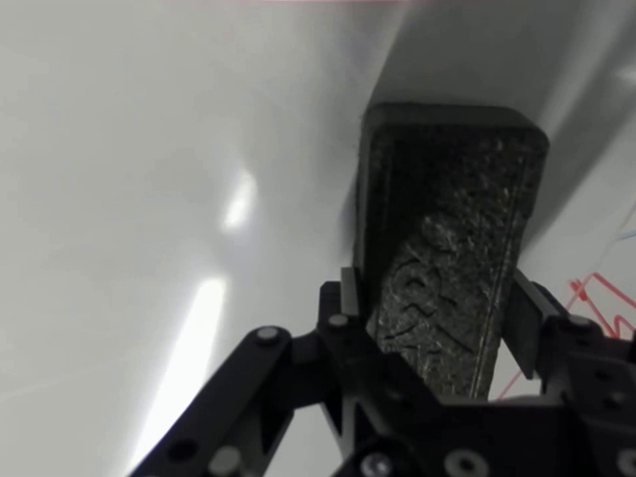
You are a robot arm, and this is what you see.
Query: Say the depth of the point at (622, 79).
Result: Roughly 0.148 metres.
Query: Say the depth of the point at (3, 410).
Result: Roughly 0.212 metres.
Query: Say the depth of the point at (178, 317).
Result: Roughly 0.192 metres.
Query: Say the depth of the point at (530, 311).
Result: Roughly 0.134 metres.
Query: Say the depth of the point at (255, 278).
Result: Roughly 0.184 metres.
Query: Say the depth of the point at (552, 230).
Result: Roughly 0.175 metres.
